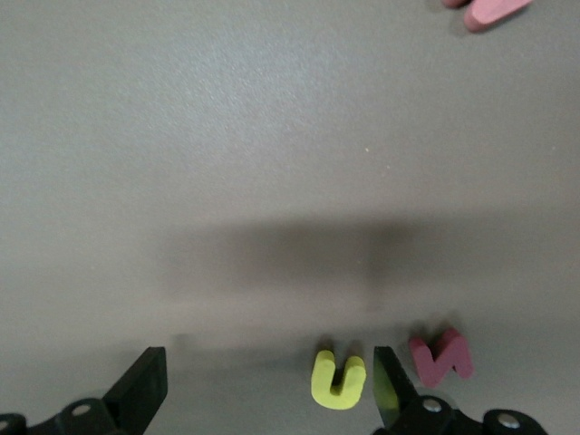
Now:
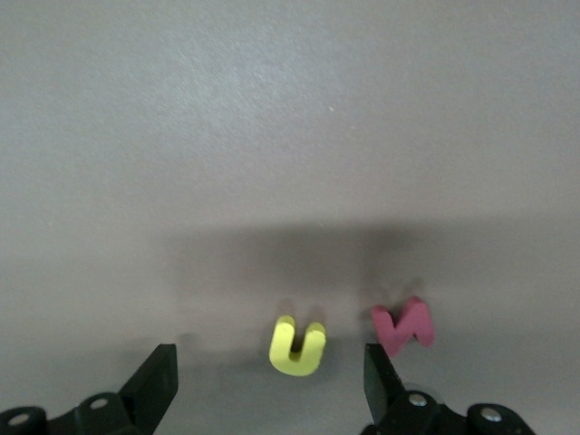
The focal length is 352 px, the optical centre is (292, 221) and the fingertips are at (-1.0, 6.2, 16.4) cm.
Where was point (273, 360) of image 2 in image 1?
[314, 393]
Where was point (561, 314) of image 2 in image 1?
out of view
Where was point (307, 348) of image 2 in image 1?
[348, 382]
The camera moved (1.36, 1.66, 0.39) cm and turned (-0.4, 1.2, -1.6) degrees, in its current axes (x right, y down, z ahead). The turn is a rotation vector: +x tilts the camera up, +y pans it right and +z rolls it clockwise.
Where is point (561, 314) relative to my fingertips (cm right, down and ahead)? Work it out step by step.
Same point in image 1: out of view, so can't triangulate
Depth by eye ≈ 16.3 cm
Right of the camera ≈ 12.6 cm
Down from the camera ≈ 4.4 cm
From the fingertips = (right, down, depth) - fingertips = (12.6, 4.4, 16.3) - (-1.0, 6.2, 16.4) = (13.6, -1.8, -0.1) cm
Between the fingers? no
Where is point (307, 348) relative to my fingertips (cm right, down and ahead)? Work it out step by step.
Same point in image 1: (348, 382)
Lens distortion: small
Without the rotation = (348, 382) rotated by (0.4, -1.2, 1.6) degrees = (336, 380)
Disparity in y = 380 - 348 = 32 px
Pixels from centre = 380 - 221 = 159 px
Depth = (focal length · move down - pixels from centre · move ahead) / disparity = (352 · 1.66 - 159 · 0.39) / 32 = (584.32 - 62.01) / 32 = 522.31 / 32 = 16.3 cm
Right of the camera = (x - centre x) · depth / focal length = (307 - 292) · 16.3 / 352 = 0.7 cm
Down from the camera = (y - centre y) · depth / focal length = (348 - 221) · 16.3 / 352 = 5.9 cm
From the fingertips = (right, down, depth) - fingertips = (0.7, 5.9, 16.3) - (-1.0, 6.2, 16.4) = (1.7, -0.3, -0.1) cm
Between the fingers? yes
